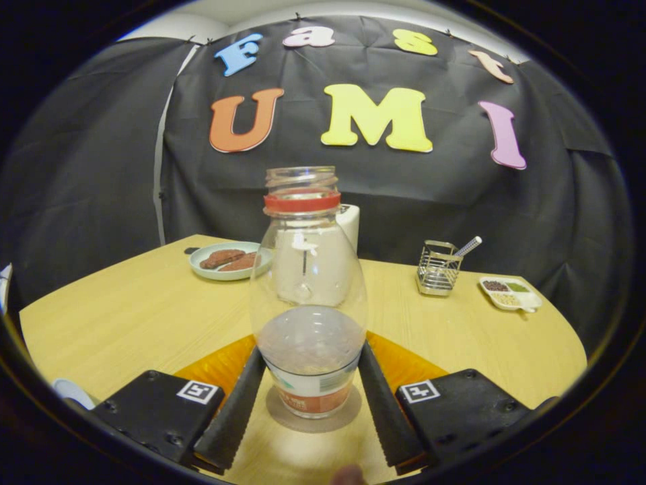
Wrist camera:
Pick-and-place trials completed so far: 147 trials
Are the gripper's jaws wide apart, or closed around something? Closed around something
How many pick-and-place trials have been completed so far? So far, 147 trials have been completed.
Quick one: depth of the desk at 143,316? In millimetres, please. Approx. 256mm
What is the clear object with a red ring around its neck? A plastic bottle
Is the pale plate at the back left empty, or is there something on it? Something is on it
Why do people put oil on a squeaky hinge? Oil reduces the friction between the moving parts, which quiets the squeak.
